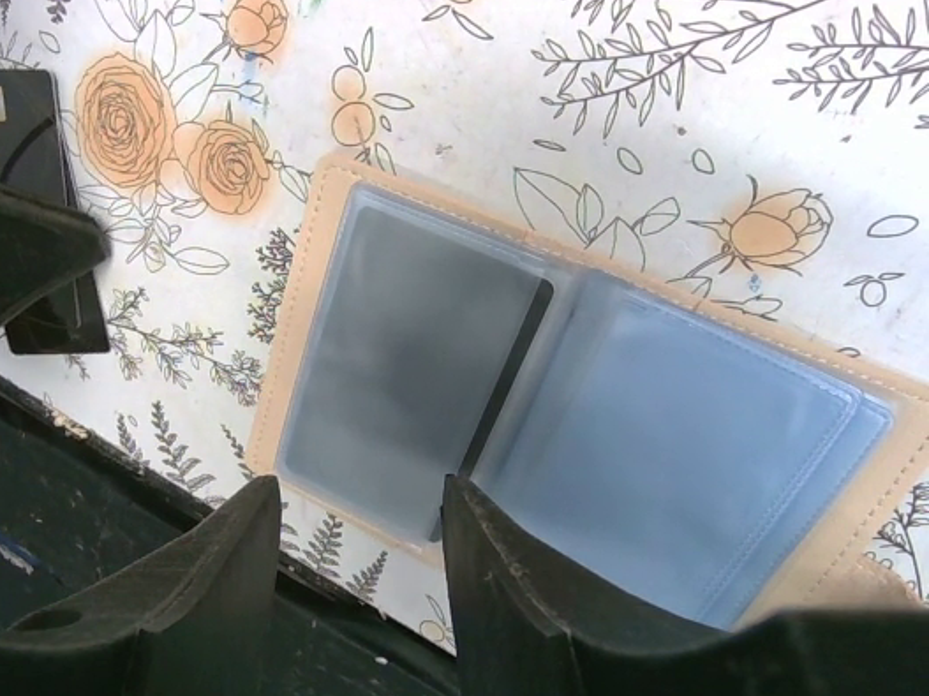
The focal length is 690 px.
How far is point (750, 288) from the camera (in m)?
0.156
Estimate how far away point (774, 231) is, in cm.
15.1
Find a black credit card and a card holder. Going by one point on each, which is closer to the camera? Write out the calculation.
Black credit card: at (2, 113), depth ≈ 23.2 cm
Card holder: at (700, 453), depth ≈ 16.3 cm
Comparison: 16.3 < 23.2
Answer: card holder
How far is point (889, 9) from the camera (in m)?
0.132
